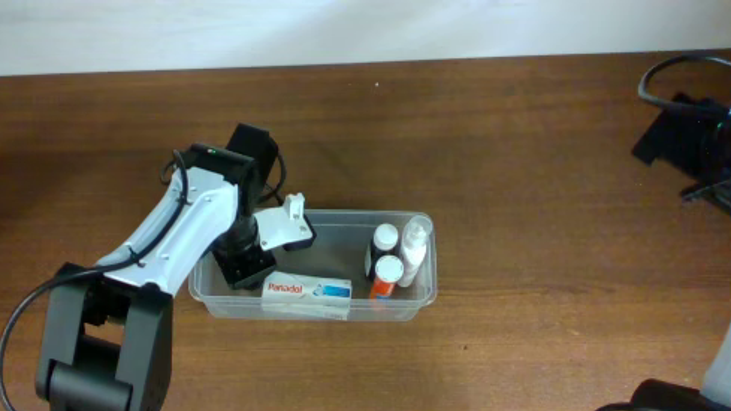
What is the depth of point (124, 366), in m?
0.525
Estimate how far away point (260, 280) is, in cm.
90.8
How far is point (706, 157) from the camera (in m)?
0.575
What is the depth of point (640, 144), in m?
0.633
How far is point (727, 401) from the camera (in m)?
0.437
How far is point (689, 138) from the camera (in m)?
0.599
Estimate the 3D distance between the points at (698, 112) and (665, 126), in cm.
3.0
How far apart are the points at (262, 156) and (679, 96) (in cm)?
42.3
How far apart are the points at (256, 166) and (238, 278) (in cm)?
16.9
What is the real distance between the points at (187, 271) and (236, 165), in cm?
13.1
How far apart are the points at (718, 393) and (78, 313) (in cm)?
45.3
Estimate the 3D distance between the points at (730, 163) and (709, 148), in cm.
2.5
